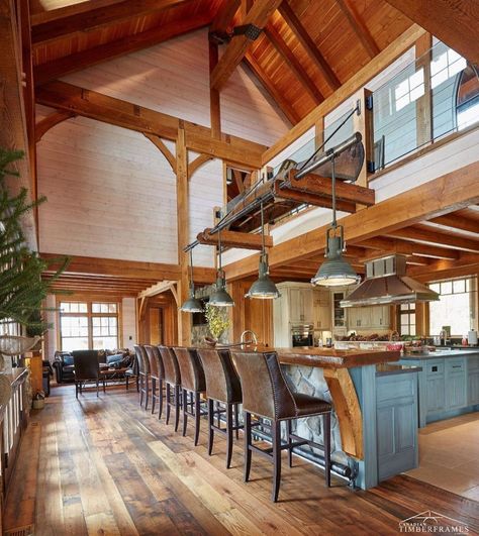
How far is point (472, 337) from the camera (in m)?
6.30
